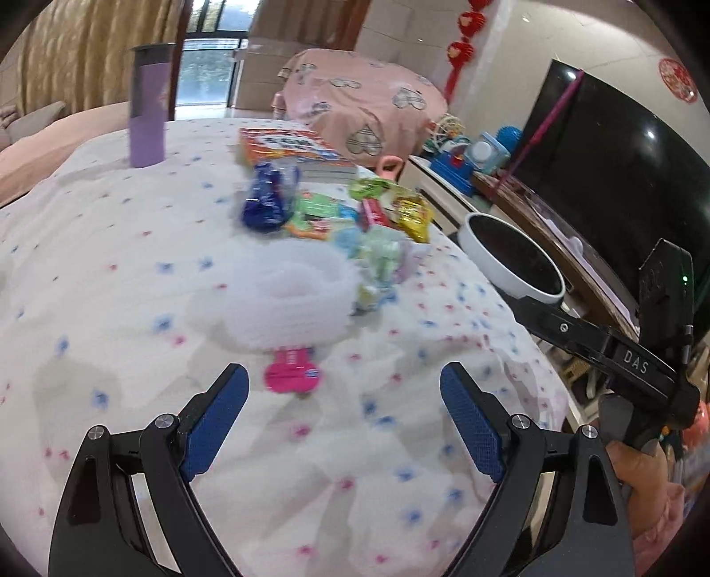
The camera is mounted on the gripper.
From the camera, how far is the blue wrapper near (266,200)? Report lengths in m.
0.252 m, roughly.
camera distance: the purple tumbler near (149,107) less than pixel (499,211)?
yep
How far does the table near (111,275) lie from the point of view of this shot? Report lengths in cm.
Depth: 17.5 cm.
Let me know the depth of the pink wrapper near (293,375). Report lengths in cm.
That's 16.9 cm.
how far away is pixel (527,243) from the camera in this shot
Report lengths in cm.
About 41.9 cm.
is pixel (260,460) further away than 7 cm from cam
yep
